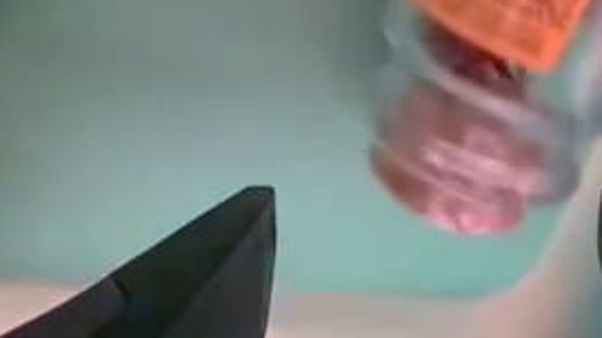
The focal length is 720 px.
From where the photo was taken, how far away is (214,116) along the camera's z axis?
0.137 m

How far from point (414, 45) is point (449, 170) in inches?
0.77

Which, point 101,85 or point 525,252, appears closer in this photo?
point 101,85

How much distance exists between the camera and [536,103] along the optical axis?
10.0 centimetres

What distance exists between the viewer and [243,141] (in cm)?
14.1

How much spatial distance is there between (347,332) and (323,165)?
0.051 m

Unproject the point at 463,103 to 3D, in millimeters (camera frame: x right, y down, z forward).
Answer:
(24, -10, 102)

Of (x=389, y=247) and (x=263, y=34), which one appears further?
(x=389, y=247)

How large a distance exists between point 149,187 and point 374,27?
0.176 feet

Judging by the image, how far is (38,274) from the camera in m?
0.154

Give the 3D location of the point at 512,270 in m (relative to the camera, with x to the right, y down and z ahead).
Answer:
(0.051, 0.024, 0.174)

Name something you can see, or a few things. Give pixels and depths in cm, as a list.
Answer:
- orange label [512, 21]: 9.4 cm

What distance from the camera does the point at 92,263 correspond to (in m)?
0.154

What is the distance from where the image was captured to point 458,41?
0.323ft

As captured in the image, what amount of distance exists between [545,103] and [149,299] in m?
0.061

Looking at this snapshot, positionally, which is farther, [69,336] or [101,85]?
[101,85]

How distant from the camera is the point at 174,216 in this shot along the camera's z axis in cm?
15.0

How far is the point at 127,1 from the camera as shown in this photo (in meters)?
0.121
